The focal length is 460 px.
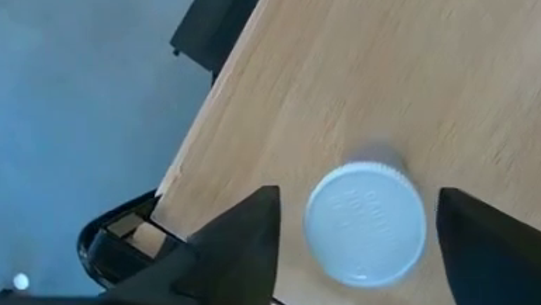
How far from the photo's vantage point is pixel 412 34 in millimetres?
141

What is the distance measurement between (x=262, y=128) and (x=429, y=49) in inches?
2.44

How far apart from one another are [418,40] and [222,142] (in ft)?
0.247

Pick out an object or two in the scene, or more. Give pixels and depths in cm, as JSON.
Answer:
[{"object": "white-capped red bottle", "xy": [364, 222], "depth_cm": 9.3}]

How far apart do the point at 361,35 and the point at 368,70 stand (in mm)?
12

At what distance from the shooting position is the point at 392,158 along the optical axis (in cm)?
14.9

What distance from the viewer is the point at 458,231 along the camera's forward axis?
3.52 inches

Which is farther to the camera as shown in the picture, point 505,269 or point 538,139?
point 538,139

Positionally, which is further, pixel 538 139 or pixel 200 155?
pixel 200 155

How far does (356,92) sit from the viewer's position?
14.9 centimetres

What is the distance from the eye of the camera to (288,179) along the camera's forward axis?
0.160 meters

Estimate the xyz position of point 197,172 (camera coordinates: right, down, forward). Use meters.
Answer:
(-0.025, 0.007, 0.168)

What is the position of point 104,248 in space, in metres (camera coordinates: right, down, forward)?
(-0.049, 0.029, 0.146)

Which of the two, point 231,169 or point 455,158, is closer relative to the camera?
point 455,158

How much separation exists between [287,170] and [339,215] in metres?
0.067

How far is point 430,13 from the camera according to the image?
0.138 m

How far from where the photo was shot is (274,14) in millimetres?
152

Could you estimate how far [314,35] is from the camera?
0.150 metres
